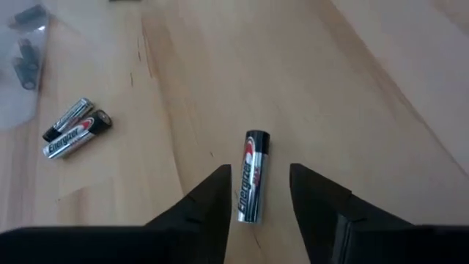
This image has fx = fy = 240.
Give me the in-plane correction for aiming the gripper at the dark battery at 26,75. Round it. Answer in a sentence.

To center the dark battery at 26,75 on the tool axis, the gripper moves 21 centimetres to the left and 3 centimetres up.

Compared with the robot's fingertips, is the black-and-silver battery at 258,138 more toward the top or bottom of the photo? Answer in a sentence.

The black-and-silver battery at 258,138 is nearer the top of the photo than the robot's fingertips.

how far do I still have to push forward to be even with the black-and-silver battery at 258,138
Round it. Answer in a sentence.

The approach-axis offset between the TCP and the black-and-silver battery at 258,138 is 3 centimetres.

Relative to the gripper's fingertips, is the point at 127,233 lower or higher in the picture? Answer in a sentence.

The point at 127,233 is lower in the picture.

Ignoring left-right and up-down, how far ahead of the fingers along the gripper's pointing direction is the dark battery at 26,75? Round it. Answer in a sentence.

Projected onto the approach axis, the distance from the fingertips to the dark battery at 26,75 comes to 13 centimetres.

